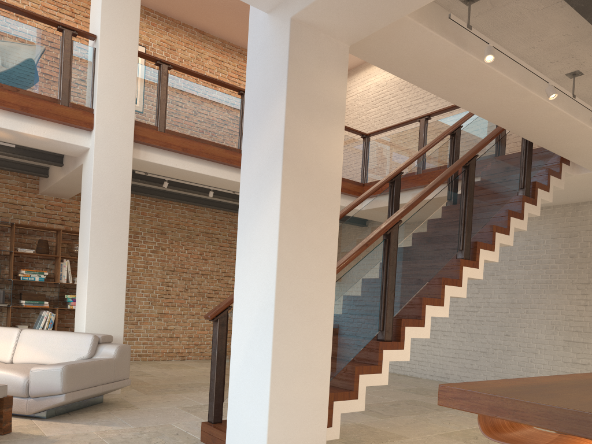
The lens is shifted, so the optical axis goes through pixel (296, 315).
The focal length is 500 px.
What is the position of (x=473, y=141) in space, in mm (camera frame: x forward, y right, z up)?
(6200, 2187, 2141)

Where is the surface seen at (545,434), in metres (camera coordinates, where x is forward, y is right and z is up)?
(2.15, 1.06, -0.50)

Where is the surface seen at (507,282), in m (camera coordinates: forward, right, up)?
(7.93, 3.33, 0.52)

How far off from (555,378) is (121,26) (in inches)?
239

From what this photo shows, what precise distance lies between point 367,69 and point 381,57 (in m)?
8.02

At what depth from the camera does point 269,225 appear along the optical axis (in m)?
2.86

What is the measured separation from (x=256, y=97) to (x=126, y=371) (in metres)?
3.47

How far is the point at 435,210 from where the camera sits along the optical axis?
4.39 meters

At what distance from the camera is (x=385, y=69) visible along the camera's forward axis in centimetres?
356

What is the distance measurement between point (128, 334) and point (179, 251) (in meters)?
1.84

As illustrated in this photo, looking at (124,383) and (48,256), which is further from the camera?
(48,256)

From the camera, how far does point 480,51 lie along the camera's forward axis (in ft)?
11.0

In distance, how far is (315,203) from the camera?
9.65ft

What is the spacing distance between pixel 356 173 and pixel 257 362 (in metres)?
6.22

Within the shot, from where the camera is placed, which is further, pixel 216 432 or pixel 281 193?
pixel 216 432

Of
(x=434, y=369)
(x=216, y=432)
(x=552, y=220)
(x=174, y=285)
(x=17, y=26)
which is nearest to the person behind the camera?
(x=216, y=432)

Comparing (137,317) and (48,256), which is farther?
(137,317)

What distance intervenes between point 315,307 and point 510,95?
239 cm

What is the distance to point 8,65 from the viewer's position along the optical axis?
529 cm

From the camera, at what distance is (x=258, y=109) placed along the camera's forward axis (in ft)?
9.83

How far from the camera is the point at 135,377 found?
24.2 feet

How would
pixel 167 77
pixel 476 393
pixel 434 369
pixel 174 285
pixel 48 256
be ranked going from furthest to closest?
pixel 174 285
pixel 434 369
pixel 48 256
pixel 167 77
pixel 476 393

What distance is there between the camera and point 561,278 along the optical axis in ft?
23.9
